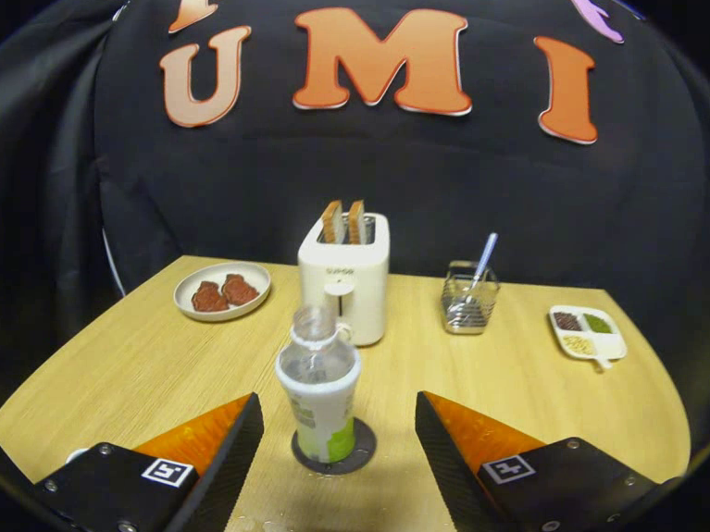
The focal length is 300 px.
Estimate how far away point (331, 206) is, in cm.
48.8
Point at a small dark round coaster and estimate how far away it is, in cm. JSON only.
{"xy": [357, 459], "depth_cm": 25.0}
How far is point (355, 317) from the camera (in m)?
0.408
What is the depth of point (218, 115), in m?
0.600
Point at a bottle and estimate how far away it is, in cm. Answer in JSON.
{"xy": [317, 366], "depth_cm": 16.5}
